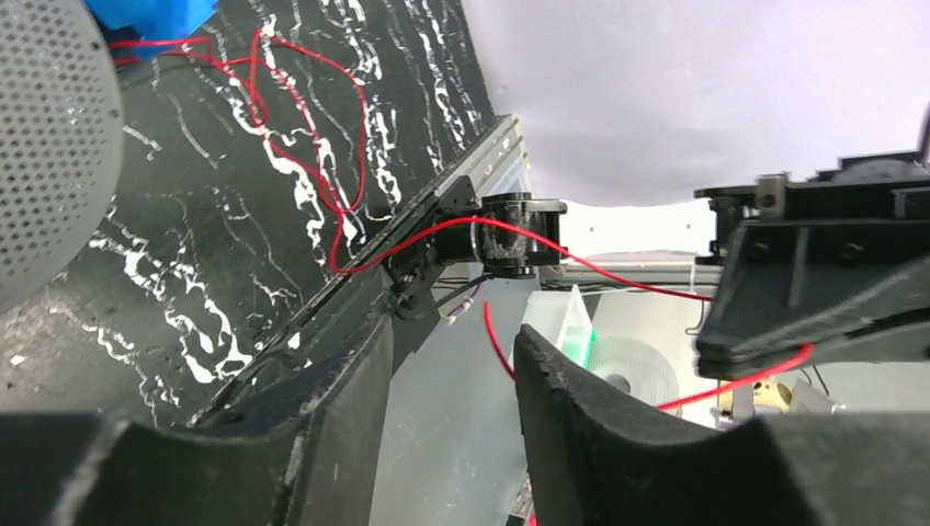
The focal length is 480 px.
lateral offset of the grey perforated spool at (59, 88) from the gripper fingers? [cm] Round it. Answer in JSON. Use signs: + is left. Answer: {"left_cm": 17}
Along the gripper's forward direction, how far do the fingertips have left to the grey perforated spool at (59, 88)? [cm] Round it. Answer in JSON. Answer: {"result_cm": 11}
